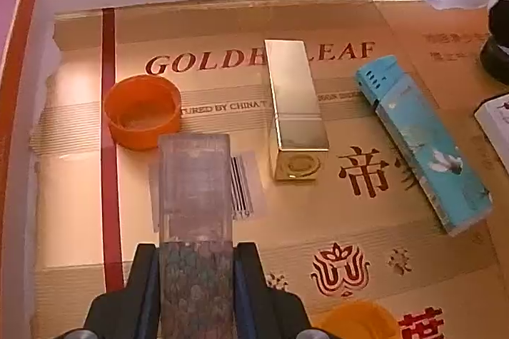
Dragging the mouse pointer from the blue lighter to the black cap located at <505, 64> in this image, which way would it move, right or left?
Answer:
right
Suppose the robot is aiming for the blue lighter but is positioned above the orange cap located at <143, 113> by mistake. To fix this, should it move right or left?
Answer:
right
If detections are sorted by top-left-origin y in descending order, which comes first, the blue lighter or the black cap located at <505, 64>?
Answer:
the blue lighter
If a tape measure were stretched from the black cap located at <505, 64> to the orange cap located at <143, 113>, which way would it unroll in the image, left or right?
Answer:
left
